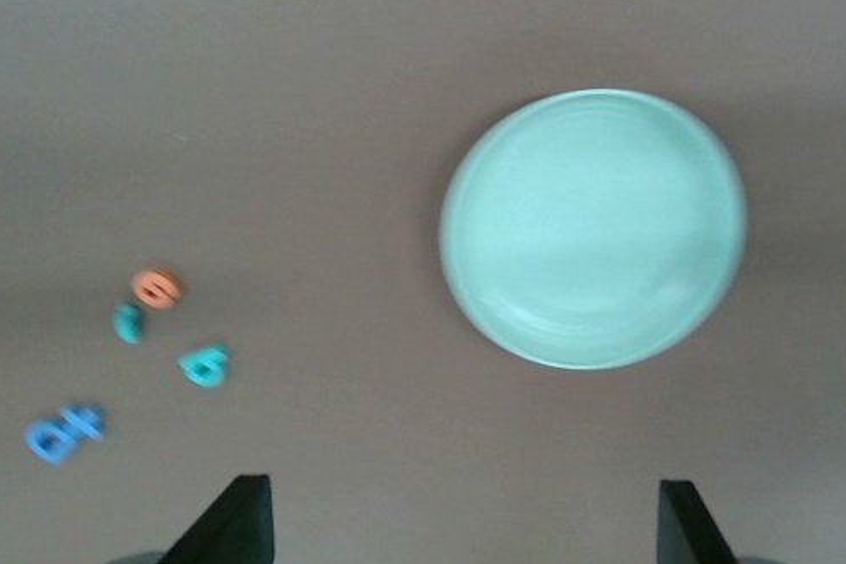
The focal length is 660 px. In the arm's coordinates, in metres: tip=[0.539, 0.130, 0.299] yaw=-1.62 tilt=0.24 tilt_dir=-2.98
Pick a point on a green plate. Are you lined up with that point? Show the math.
Green plate: pixel (592, 229)
Going straight down, the gripper lands at: (471, 195)
Error right in the image ≈ 0.083 m
Error up in the image ≈ -0.030 m
Image right, in the arm's axes = (cos(yaw), sin(yaw)) = (cos(-1.62), sin(-1.62)) = (-0.049, -0.999)
Image up, in the arm's axes = (-sin(yaw), cos(yaw)) = (0.999, -0.049)
Move = error right × image right + error up × image up = 0.083 × (-0.049, -0.999) + (-0.030) × (0.999, -0.049) = (-0.034, -0.081) m
New position = tip + move = (0.539, 0.130) + (-0.034, -0.081) = (0.505, 0.049) m
Length of the move = √((-0.034)² + (-0.081)²) = 0.088 m
Lined up (within 0.02 m)? 0.088 ≥ 0.02, so no
